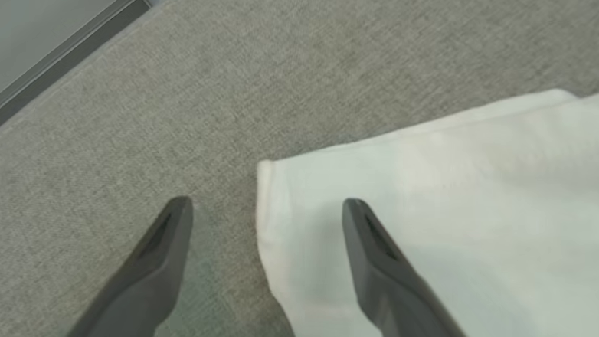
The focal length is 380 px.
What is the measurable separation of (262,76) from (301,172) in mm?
38

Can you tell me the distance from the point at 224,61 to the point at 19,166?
86 millimetres

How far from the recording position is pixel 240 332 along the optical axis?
0.357 ft

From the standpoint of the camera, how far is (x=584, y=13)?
5.37 inches

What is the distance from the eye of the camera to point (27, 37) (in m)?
0.395

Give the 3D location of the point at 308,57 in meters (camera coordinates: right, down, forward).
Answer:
(0.003, -0.039, 0.134)

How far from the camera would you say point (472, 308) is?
0.355 ft

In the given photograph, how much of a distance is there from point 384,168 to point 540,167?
46 millimetres

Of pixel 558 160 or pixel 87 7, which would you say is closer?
pixel 558 160

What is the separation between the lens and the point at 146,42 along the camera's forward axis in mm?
143

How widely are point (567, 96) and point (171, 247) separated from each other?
0.129 metres

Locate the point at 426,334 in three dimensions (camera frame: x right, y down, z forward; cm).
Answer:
(2.2, 2.9, 6.6)

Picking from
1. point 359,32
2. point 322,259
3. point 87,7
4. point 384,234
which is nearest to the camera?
point 384,234

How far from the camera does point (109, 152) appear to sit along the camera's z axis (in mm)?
126

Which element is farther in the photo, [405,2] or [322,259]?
[405,2]

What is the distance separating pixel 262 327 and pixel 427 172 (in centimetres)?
7.0

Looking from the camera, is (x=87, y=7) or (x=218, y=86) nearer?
(x=218, y=86)

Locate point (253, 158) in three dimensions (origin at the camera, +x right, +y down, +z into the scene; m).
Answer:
(-0.015, -0.003, 0.123)

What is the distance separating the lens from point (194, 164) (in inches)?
4.85

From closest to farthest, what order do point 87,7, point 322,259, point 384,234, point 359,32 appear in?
point 384,234, point 322,259, point 359,32, point 87,7

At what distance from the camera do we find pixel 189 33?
0.467 feet

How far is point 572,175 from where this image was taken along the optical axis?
4.68 inches

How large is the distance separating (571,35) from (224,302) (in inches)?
5.65
